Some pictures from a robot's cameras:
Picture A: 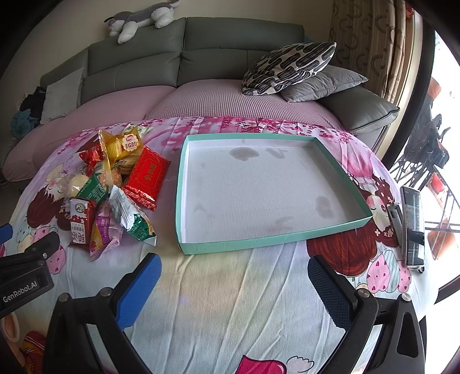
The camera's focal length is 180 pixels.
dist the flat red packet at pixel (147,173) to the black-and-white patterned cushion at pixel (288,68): 572 mm
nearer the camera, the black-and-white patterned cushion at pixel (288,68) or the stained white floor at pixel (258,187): the stained white floor
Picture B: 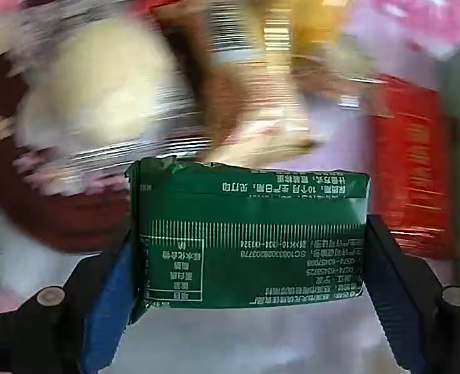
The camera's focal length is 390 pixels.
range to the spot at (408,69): 236 mm
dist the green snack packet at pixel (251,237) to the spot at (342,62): 127 mm
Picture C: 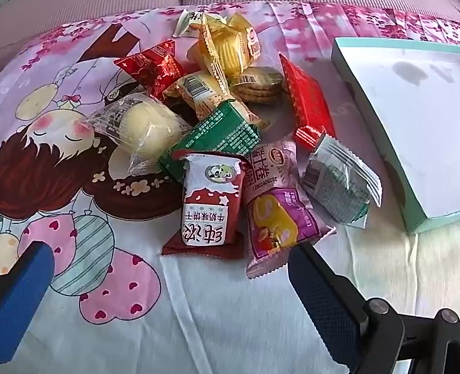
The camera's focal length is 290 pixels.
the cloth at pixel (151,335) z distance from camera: 177 mm
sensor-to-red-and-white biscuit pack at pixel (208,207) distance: 197 mm
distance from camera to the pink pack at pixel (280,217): 186 mm
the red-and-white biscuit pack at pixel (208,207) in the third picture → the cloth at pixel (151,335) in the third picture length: 98 mm
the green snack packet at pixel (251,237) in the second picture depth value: 101 mm
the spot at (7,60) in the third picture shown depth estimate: 483 mm
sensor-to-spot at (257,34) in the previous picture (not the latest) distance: 169 mm
